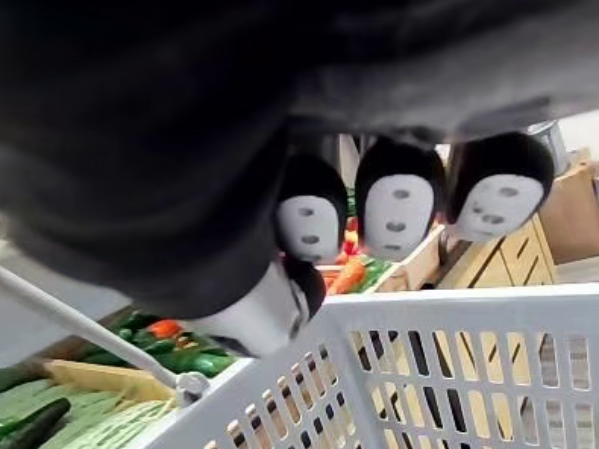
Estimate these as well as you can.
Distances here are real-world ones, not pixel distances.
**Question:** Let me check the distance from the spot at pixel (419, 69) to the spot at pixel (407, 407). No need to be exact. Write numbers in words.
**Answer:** Twenty-eight centimetres

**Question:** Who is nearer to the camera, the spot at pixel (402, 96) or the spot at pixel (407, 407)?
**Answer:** The spot at pixel (402, 96)

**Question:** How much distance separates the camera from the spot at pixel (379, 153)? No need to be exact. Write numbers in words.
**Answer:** Nine centimetres

